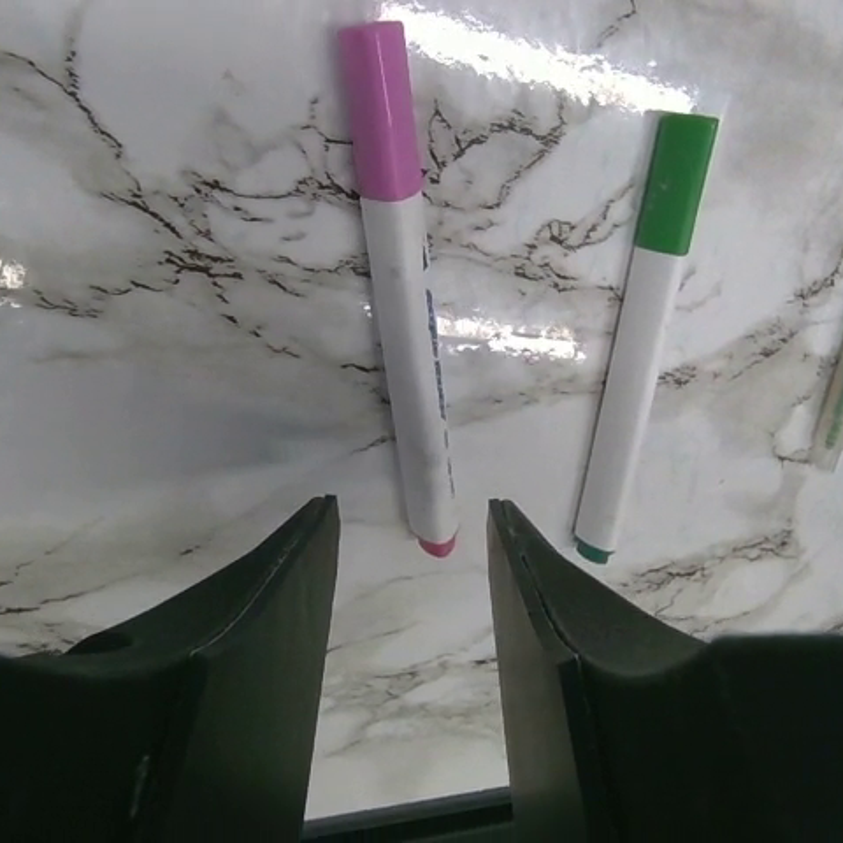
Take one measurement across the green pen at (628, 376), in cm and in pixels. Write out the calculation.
Actual span ≈ 12.3 cm
Edges: (587, 559), (688, 114)
Apparent span = √((688 - 587)² + (559 - 114)²) = 456 px
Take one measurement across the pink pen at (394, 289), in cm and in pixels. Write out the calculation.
Actual span ≈ 1.3 cm
Edges: (372, 293), (429, 285)
Apparent span = √((429 - 372)² + (293 - 285)²) = 58 px
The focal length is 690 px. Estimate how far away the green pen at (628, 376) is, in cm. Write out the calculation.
Distance from the camera = focal length × actual span / apparent span = 690 × 12.3 / 456 = 18.6 cm
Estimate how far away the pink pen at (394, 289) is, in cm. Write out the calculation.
Distance from the camera = focal length × actual span / apparent span = 690 × 1.3 / 58 = 15.5 cm
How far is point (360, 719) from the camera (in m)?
0.216
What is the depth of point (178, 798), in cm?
6.3
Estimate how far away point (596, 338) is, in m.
0.179
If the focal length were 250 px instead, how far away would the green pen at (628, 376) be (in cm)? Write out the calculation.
Distance from the camera = focal length × actual span / apparent span = 250 × 12.3 / 456 = 6.7 cm
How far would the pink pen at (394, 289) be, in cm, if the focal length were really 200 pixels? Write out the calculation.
Distance from the camera = focal length × actual span / apparent span = 200 × 1.3 / 58 = 4.5 cm
